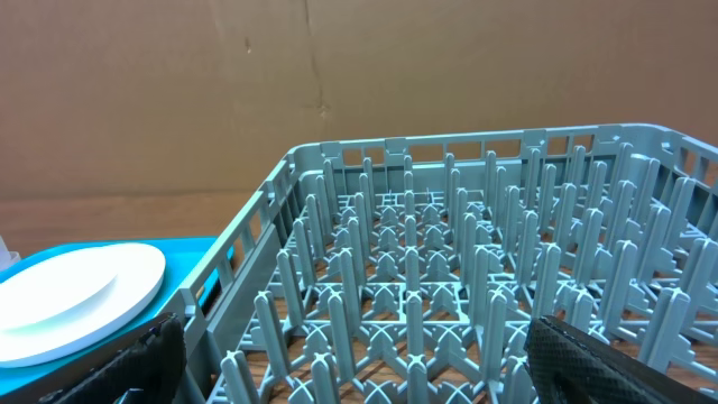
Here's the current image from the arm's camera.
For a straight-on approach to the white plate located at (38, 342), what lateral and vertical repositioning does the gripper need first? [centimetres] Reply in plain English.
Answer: In its own frame, the gripper should go toward the white plate located at (38, 342) by 27.5 centimeters left and 17.1 centimeters down.
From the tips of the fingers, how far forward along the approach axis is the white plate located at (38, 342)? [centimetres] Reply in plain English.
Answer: The white plate located at (38, 342) lies ahead of the gripper tips, along the gripper axis, by 15.9 centimeters.
